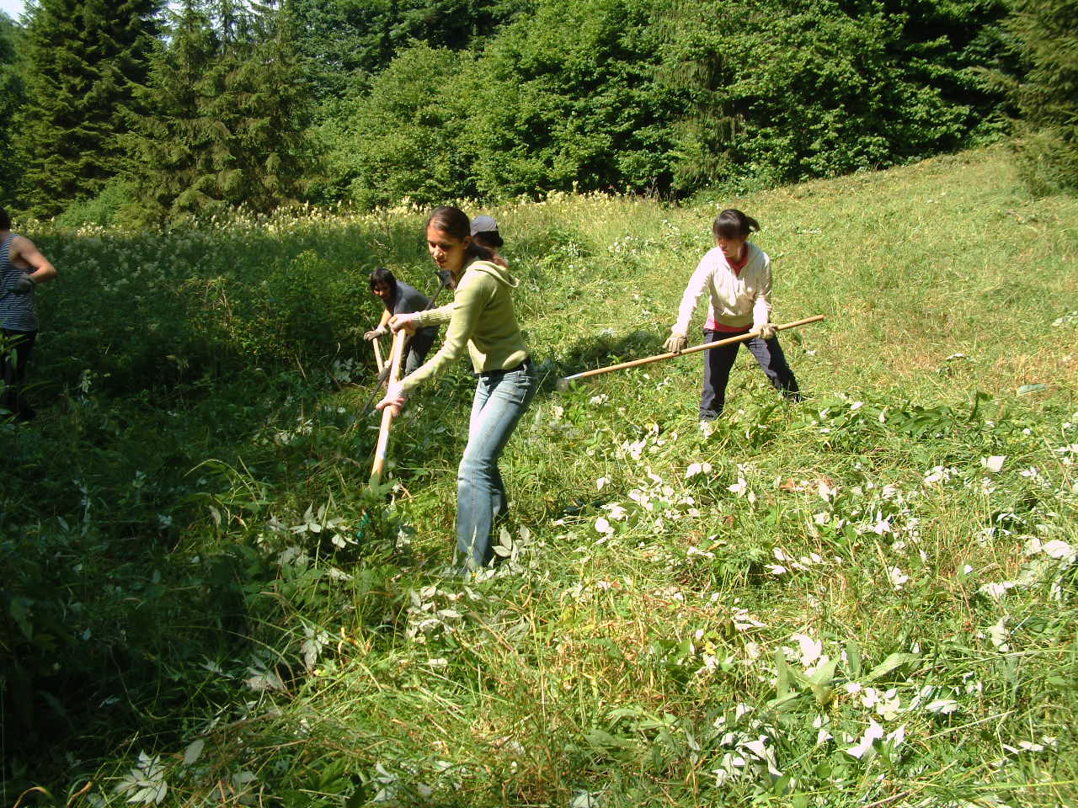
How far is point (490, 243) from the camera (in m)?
5.047
